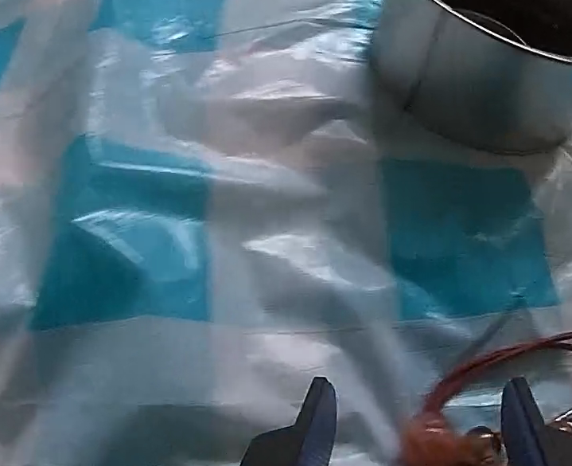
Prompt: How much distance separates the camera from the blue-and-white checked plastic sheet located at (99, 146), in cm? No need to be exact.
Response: 14

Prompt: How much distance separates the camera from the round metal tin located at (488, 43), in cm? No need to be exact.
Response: 13

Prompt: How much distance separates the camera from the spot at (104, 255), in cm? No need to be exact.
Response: 13

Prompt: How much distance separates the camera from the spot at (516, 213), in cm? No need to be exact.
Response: 16

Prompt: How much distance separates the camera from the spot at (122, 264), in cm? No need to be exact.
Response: 13

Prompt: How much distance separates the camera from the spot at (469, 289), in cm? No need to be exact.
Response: 14

